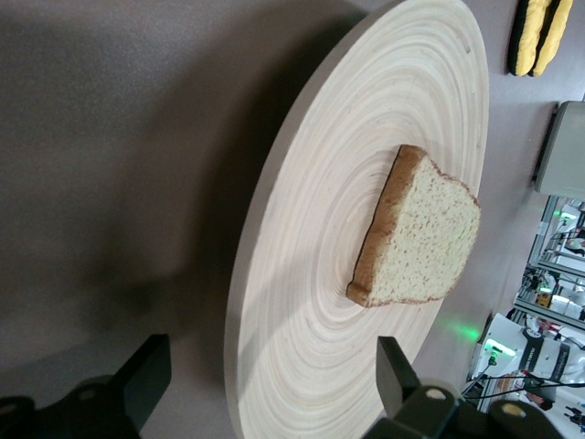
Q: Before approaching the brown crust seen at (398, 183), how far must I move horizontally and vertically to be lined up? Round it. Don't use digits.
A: Eight centimetres to the right, eight centimetres up.
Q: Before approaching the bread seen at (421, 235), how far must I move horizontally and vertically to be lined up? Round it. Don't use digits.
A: Eleven centimetres to the right, four centimetres up.
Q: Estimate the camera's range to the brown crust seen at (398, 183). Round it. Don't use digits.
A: Twenty-five centimetres.
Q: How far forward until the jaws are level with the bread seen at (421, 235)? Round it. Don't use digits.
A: Twelve centimetres.
